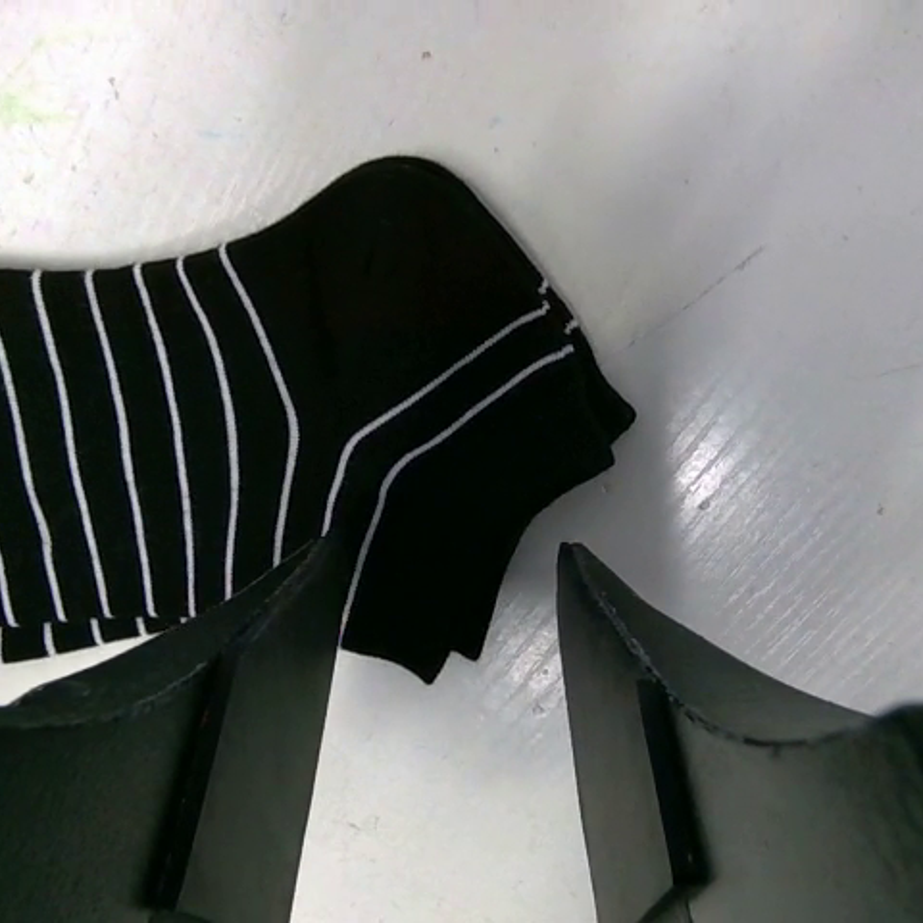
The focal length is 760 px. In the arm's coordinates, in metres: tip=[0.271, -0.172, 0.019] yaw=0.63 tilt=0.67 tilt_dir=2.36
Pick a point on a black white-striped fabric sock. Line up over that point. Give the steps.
Black white-striped fabric sock: at (102, 447)
Going straight down, the gripper lands at: (455, 541)
Gap right in the image ~ -0.079 m
Gap up in the image ~ 0.018 m
Image right, in the arm's axes = (cos(yaw), sin(yaw)) = (cos(0.63), sin(0.63)) = (0.808, 0.589)
Image up, in the arm's axes = (-sin(yaw), cos(yaw)) = (-0.589, 0.808)
Move = gap right * image right + gap up * image up = -0.079 * (0.808, 0.589) + 0.018 * (-0.589, 0.808) = (-0.074, -0.032) m
Target = tip + move = (0.271, -0.172) + (-0.074, -0.032) = (0.197, -0.204) m
Length of the move = sqrt((-0.074)**2 + (-0.032)**2) = 0.081 m
Already lined up (within 0.02 m)? 0.081 >= 0.02, so no
